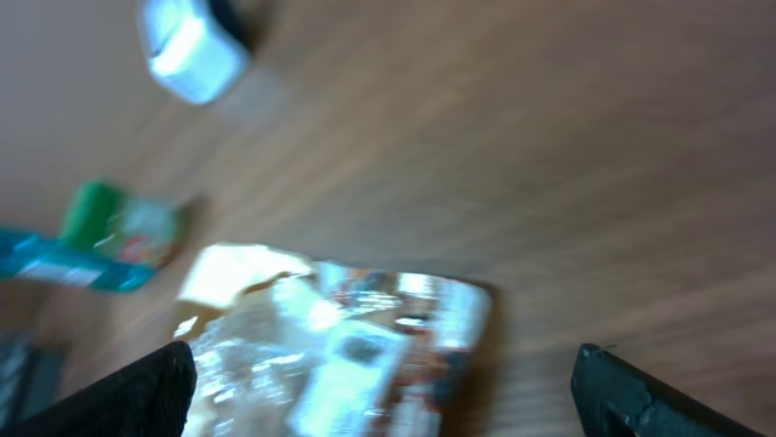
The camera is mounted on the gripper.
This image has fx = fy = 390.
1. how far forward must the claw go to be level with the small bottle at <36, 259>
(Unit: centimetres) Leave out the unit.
23.8
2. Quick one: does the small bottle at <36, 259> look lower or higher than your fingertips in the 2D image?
higher
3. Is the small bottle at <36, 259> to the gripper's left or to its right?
left
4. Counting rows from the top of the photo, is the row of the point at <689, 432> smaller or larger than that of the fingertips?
larger
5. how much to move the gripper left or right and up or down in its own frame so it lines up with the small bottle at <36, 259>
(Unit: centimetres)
32.4 to the left and 11.3 down
